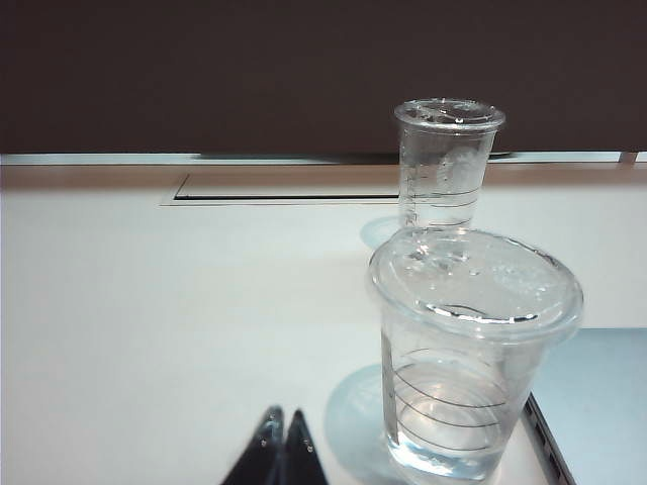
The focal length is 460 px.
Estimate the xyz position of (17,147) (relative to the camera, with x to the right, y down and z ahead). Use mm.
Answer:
(-458, -141, 671)

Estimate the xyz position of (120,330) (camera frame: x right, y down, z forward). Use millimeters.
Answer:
(-168, 69, 366)

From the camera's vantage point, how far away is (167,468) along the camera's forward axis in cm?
26.1

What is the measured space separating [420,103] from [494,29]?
306 millimetres

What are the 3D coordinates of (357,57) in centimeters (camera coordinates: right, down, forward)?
(3.5, -25.8, 63.6)

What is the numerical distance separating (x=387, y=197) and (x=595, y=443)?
0.40 m

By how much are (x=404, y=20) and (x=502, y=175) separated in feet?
0.86

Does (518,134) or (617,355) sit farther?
(518,134)

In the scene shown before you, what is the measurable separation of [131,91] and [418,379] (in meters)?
0.60

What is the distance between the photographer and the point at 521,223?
547 mm

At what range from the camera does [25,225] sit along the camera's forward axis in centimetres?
52.4

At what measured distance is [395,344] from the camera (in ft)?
0.69

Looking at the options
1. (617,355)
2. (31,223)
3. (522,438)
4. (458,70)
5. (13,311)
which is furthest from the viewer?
(458,70)

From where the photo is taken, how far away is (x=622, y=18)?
634 millimetres

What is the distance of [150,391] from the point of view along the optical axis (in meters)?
0.31

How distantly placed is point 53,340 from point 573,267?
0.47 m

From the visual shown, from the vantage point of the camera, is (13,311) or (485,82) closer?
(13,311)

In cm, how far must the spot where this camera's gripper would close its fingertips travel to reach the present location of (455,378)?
12.3

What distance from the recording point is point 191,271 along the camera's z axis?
44.4 cm

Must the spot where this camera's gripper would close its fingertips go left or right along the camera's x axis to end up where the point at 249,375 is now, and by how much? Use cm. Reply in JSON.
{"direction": "left", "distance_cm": 4.9}

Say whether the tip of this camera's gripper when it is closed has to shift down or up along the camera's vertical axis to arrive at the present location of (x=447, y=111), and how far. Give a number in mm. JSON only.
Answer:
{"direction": "up", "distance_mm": 153}

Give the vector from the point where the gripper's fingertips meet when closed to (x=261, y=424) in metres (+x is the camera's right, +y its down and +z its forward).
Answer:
(-0.035, 0.076, 0.193)

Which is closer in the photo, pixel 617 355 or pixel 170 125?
pixel 617 355

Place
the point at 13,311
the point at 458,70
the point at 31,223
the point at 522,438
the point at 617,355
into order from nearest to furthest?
1. the point at 522,438
2. the point at 617,355
3. the point at 13,311
4. the point at 31,223
5. the point at 458,70

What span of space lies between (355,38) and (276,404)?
504mm

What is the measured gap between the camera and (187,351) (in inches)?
13.66

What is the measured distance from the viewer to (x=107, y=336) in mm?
360
